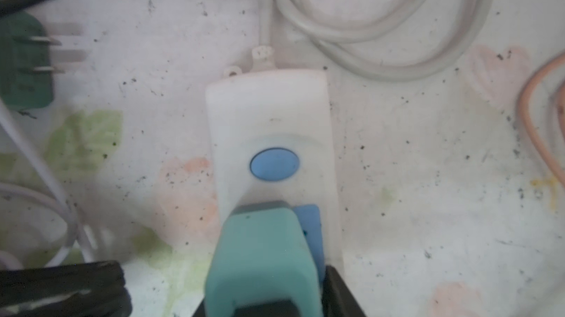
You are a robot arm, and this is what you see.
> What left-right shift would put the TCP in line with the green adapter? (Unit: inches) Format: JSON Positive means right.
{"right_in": -4.4}
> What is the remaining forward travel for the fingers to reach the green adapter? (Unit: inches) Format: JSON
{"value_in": 1.8}
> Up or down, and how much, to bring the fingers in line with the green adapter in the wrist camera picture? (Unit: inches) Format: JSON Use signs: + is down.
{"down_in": -3.1}
